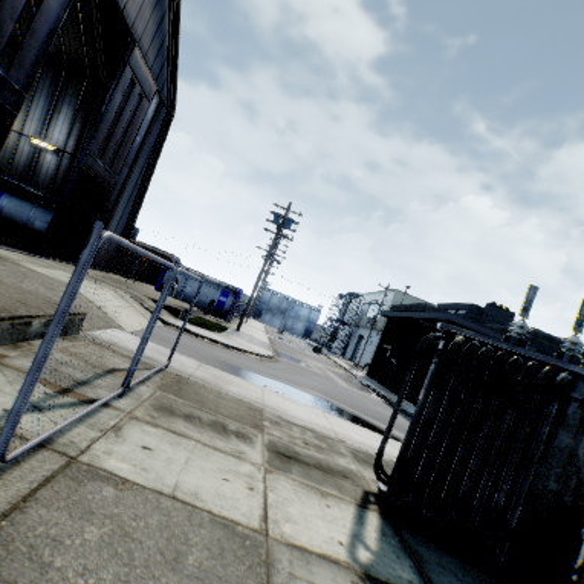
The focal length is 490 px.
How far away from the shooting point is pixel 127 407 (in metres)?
7.20

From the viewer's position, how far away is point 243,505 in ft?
18.0

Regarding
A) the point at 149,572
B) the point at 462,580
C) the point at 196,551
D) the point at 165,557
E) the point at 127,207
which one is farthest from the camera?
the point at 127,207

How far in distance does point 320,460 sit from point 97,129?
18.5 metres

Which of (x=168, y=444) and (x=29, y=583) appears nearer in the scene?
(x=29, y=583)

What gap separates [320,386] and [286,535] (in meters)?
17.7

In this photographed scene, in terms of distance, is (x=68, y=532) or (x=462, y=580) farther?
(x=462, y=580)

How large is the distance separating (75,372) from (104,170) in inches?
731

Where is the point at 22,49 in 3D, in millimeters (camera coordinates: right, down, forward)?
(-8232, -7388, 14539)

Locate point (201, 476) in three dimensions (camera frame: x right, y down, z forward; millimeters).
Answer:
(-1068, 2142, 5783)

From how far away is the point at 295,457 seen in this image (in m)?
8.23

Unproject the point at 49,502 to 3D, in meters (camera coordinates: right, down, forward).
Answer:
(-1.94, 1.68, 3.96)

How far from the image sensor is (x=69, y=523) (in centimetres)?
379

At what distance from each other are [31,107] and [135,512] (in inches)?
1288

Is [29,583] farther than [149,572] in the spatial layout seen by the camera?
No

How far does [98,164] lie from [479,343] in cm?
2078

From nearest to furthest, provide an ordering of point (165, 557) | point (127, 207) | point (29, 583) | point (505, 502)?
1. point (29, 583)
2. point (165, 557)
3. point (505, 502)
4. point (127, 207)

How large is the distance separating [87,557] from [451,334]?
6007mm

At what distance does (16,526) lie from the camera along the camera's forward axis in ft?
11.5

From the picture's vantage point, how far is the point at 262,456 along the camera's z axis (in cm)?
754

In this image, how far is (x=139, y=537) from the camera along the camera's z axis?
4006mm

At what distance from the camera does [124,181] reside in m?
27.3

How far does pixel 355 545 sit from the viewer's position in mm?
5661
